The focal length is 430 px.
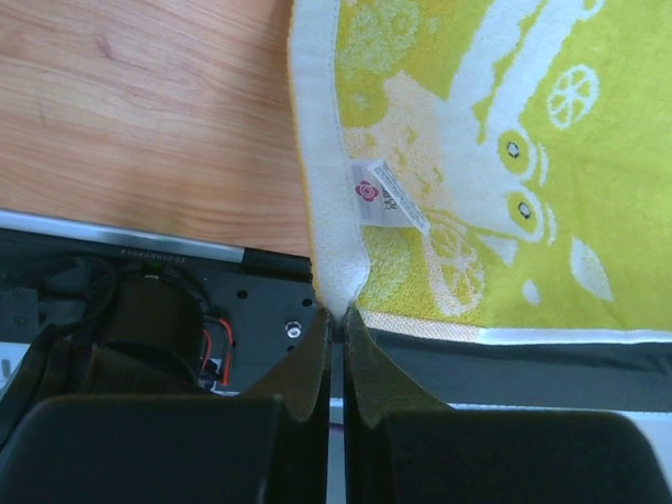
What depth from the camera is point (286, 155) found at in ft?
0.737

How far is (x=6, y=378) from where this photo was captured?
26.5 centimetres

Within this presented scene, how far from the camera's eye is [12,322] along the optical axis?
0.807 ft

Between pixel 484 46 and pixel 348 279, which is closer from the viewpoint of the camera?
pixel 348 279

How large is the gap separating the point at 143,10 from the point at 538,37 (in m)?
0.187

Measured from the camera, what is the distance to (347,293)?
0.145m

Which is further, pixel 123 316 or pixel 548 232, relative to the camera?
pixel 548 232

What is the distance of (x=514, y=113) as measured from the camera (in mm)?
233

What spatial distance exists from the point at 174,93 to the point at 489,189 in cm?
16.3

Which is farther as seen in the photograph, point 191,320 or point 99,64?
point 191,320

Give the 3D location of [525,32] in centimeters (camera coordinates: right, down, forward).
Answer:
(9.5, -11.0, 21.1)

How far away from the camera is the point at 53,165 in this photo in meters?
0.207

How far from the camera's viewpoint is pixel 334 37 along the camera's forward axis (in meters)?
0.181

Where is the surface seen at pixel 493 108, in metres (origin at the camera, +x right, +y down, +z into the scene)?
(0.085, -0.077, 0.229)

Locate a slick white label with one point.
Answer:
(387, 194)

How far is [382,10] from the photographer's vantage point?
0.195 m

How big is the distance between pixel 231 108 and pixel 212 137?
18 millimetres

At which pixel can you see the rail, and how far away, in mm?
[125, 234], 234 mm

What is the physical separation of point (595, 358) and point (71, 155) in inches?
16.29
